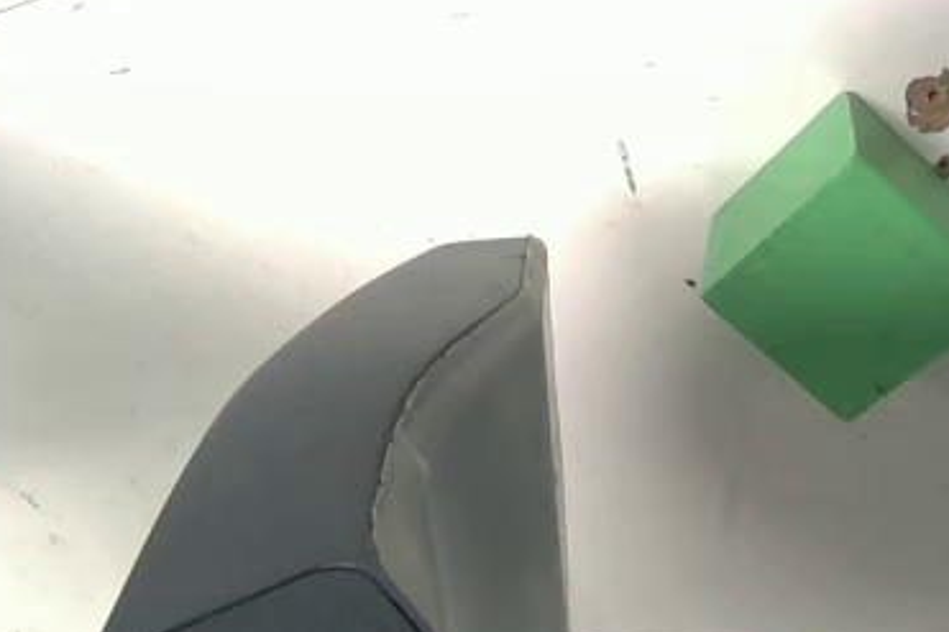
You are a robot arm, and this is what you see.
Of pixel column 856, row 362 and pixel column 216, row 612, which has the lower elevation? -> It's pixel column 856, row 362.
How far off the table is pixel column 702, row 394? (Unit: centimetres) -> Its height is 0.0 cm.
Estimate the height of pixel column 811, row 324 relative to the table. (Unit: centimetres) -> It's 4.0 cm up.
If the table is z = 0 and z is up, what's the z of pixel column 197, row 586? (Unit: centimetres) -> It's 16.3 cm up.
